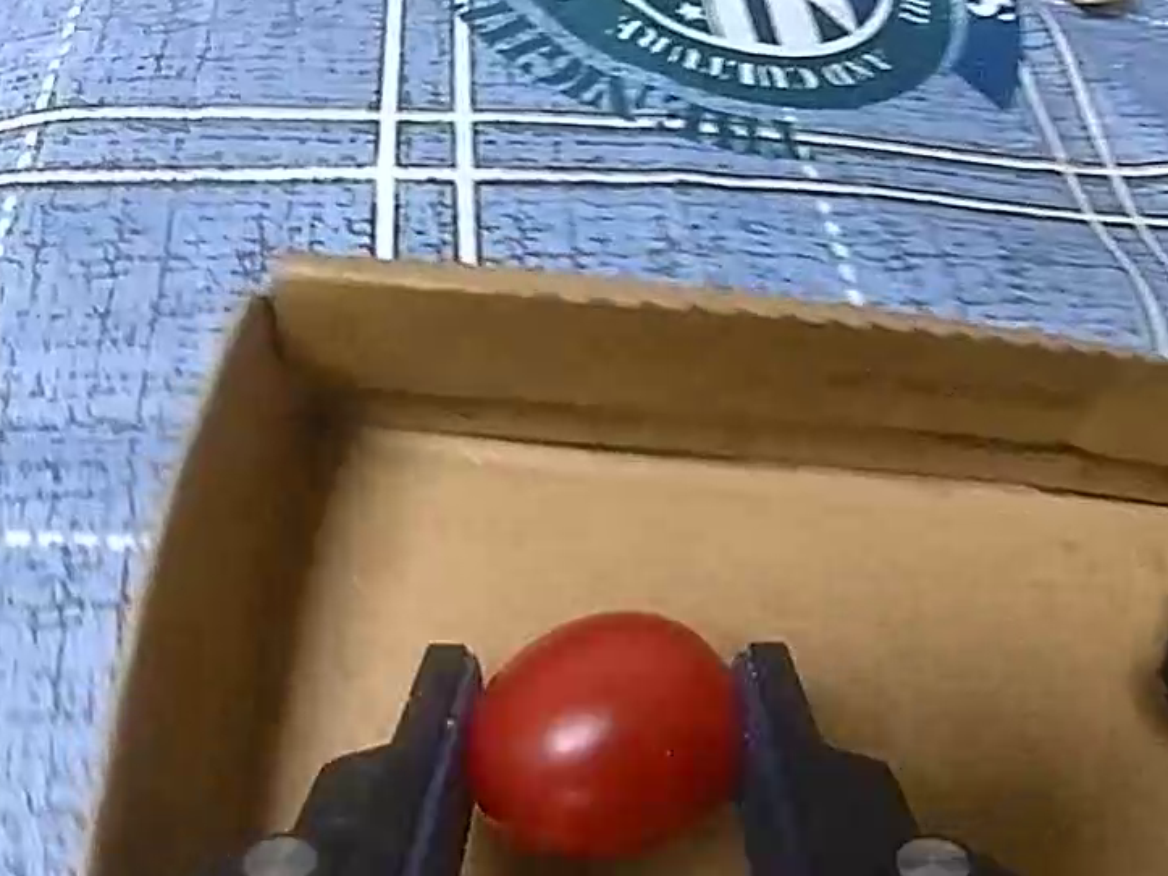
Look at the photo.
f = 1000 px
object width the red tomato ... 1.2 inches
